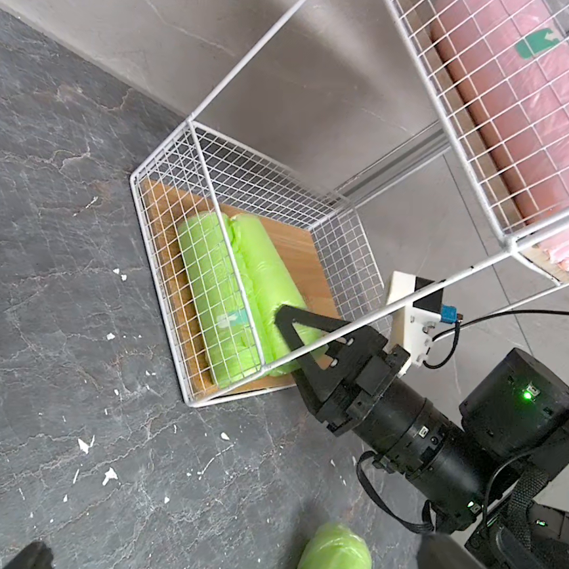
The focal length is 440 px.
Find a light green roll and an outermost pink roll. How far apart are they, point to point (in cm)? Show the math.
Light green roll: pixel (199, 233), depth ≈ 35.1 cm
Outermost pink roll: pixel (566, 146), depth ≈ 20.2 cm
Difference across the image ≈ 18.3 cm
Depth difference = 35.1 - 20.2 = 14.9 cm
Straight-line distance = sqrt(difference across the image^2 + depth difference^2) = sqrt(18.3^2 + 14.9^2) = 23.6 cm
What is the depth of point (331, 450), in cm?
47.5
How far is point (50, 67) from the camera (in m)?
0.37
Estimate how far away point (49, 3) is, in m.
0.39
